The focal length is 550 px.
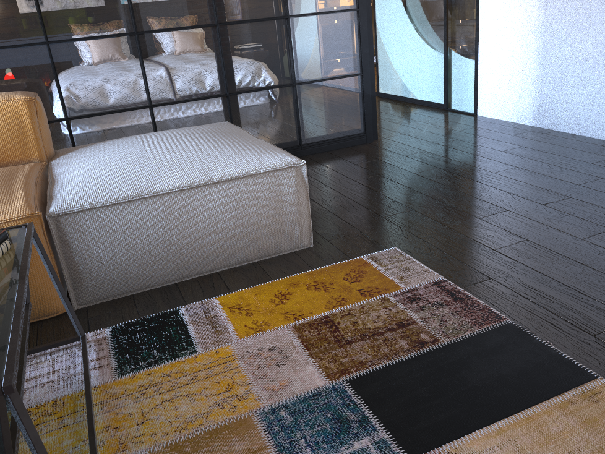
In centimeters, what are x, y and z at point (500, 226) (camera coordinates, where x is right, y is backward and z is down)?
(77, -211, 0)

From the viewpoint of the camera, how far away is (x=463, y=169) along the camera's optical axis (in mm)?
2833

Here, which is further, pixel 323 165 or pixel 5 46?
pixel 323 165

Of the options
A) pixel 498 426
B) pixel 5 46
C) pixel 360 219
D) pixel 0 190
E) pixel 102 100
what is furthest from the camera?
pixel 102 100

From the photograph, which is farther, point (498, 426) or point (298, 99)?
point (298, 99)

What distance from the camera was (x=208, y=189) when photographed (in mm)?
1869

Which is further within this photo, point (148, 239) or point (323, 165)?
point (323, 165)

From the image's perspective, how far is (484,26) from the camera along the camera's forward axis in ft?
12.3

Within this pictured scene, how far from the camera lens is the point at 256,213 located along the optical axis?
1.94 metres

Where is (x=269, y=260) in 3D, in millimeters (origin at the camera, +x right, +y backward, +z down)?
(-123, -2038, 123)

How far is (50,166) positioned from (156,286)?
31.1 inches

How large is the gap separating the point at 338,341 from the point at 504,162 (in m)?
1.82

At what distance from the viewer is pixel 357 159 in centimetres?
322

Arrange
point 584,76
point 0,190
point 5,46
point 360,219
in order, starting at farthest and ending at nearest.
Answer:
point 584,76
point 5,46
point 360,219
point 0,190

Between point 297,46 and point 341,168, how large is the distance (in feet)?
2.54

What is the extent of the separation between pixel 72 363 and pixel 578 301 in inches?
56.6

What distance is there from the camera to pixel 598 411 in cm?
115

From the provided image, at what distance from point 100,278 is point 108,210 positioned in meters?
0.23

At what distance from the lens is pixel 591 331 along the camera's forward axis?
1426 millimetres

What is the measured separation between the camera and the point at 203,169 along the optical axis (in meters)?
1.92

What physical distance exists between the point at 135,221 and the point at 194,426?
788 mm

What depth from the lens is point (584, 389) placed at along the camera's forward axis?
3.99ft

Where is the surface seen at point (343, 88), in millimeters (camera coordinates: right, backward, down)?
(254, -3387, -854)
